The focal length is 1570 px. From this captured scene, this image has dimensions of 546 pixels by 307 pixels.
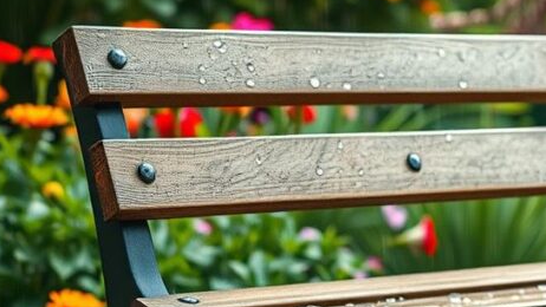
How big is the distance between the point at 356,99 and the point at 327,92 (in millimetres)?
77

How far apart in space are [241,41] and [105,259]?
1.46ft

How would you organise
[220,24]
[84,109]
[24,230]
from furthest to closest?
1. [220,24]
2. [24,230]
3. [84,109]

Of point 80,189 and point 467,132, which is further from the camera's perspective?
point 80,189

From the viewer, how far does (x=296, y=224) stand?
11.8 feet

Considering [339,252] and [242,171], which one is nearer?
[242,171]

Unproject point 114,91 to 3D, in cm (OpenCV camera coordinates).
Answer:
(-24, -9, 240)

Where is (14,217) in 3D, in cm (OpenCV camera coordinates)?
(-51, 13, 314)

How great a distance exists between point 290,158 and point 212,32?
0.79 feet

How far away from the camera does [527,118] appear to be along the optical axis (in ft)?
20.0

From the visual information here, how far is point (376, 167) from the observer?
263 centimetres

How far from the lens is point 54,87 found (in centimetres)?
454

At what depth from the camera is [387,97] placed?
2.75 m

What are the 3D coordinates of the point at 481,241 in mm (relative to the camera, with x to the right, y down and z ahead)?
(576, 244, 4324)

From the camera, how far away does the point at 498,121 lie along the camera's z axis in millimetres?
5891

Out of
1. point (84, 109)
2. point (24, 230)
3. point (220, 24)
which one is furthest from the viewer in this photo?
point (220, 24)

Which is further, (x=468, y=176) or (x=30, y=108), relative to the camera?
(x=30, y=108)

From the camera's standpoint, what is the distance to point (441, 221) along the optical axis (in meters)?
4.32

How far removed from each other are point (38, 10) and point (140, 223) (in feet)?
8.87

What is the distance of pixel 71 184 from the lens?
3270mm

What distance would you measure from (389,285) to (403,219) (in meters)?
1.51

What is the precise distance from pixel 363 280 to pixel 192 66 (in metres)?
0.44

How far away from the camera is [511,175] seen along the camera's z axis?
2799 mm
